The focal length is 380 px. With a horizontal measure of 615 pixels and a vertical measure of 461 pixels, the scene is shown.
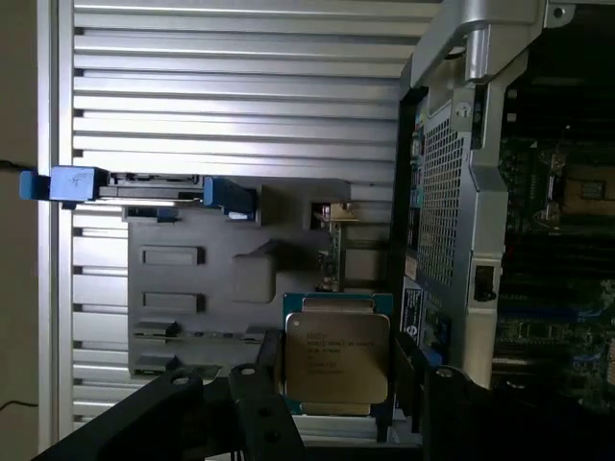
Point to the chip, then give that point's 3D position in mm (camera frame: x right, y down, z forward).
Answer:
(336, 351), at (11, 43, 140)

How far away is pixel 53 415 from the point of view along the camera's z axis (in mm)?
392

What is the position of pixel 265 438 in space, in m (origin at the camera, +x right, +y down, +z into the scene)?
(-0.008, 0.041, 0.075)

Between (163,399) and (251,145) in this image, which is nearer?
(163,399)

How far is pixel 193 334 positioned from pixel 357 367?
0.876 feet

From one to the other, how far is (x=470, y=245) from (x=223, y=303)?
9.73 inches

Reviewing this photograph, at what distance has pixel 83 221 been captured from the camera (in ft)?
1.244

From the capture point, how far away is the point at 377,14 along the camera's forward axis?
355mm

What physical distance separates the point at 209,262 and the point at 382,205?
0.178 m

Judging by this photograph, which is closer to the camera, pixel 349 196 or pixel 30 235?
pixel 349 196

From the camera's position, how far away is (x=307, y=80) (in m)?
0.361

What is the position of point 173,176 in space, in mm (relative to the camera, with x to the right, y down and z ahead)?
(-78, -34, 220)

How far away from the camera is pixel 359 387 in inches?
5.47

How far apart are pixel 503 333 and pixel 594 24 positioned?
259 mm

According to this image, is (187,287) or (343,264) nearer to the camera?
(343,264)

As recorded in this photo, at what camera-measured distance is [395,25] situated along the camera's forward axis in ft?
1.162

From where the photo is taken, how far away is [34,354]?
1.254 m

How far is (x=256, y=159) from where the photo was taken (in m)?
0.370
